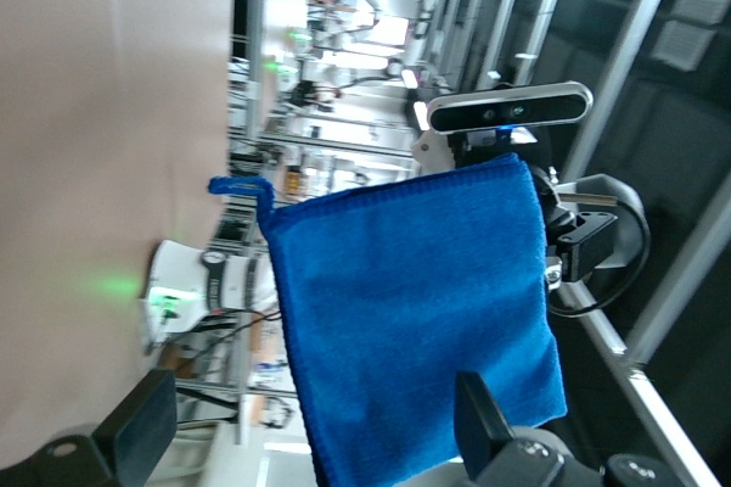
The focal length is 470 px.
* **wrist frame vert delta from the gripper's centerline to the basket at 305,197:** Not in frame.
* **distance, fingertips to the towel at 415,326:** 6.1 centimeters.
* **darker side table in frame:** NO.
